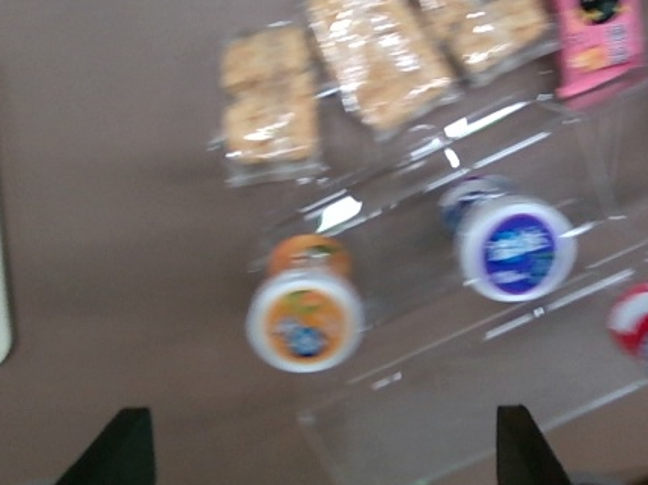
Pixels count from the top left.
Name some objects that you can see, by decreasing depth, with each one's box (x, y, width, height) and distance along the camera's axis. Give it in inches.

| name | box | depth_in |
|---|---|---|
| wrapped cracker pack | [221, 23, 101, 162] | 16.0 |
| white capped candy bottle | [246, 234, 119, 138] | 12.0 |
| white capped candy bottle | [440, 176, 137, 127] | 12.0 |

